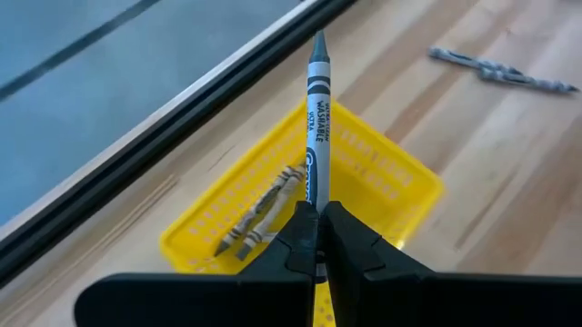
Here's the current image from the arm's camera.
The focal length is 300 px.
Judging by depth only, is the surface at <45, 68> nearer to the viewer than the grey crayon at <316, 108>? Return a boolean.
false
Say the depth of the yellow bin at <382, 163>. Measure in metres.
Around 0.214m.
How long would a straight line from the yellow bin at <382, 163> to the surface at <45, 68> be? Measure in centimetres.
Around 147.3cm, point to point.
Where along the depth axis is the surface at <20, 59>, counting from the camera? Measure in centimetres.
Roughly 121.7cm.
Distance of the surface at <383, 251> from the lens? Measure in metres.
It's 0.068m away.
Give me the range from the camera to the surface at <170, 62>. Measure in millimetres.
It's roughly 1194mm from the lens.
